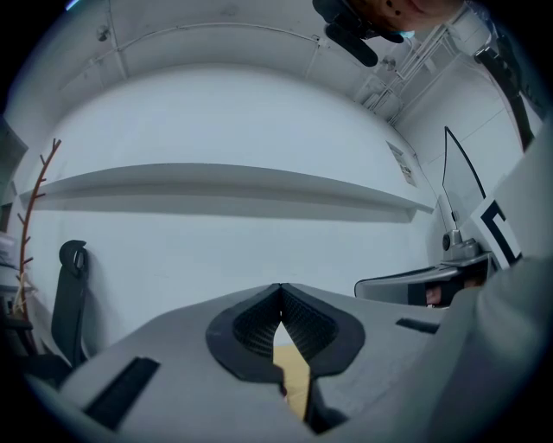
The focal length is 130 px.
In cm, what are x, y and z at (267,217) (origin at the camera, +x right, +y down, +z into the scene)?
(-4.2, -1.1, 61.4)

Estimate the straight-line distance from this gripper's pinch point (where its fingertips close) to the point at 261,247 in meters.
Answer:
0.470

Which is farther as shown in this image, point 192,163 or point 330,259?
point 330,259

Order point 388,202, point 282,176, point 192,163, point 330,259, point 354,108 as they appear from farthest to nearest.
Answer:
point 354,108
point 388,202
point 330,259
point 282,176
point 192,163

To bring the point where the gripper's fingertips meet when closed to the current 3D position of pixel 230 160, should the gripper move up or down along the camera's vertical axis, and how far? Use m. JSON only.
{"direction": "up", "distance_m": 0.284}

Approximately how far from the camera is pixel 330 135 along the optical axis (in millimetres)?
696

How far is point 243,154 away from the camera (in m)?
0.487

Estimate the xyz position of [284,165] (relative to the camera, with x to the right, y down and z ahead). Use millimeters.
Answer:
(36, -228, 524)

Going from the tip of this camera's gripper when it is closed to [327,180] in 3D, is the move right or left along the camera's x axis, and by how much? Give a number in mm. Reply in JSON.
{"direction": "right", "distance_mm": 245}

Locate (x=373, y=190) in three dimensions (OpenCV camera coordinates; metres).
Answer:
(0.610, -0.182, 0.697)

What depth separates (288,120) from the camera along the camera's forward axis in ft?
2.064

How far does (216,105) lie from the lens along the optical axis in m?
0.537

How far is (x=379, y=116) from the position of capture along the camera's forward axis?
131.1 centimetres

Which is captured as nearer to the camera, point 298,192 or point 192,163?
point 192,163

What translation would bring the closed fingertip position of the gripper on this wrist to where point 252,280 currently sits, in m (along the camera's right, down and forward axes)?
(-0.108, 0.205, 0.409)

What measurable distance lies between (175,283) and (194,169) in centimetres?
47.4

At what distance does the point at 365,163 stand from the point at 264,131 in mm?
672

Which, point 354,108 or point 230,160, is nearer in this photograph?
point 230,160

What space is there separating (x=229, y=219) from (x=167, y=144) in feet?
1.430

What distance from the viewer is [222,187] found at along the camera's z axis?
591mm

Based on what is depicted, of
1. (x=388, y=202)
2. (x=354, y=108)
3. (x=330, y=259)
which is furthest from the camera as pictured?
(x=354, y=108)

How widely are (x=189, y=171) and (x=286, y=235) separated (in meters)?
0.513

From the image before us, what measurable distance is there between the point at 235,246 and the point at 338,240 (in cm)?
54.5

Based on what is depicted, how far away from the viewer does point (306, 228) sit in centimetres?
65.3

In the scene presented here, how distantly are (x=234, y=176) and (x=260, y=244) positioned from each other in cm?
32.0

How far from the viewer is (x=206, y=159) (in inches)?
17.24

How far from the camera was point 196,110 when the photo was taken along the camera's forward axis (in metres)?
0.497
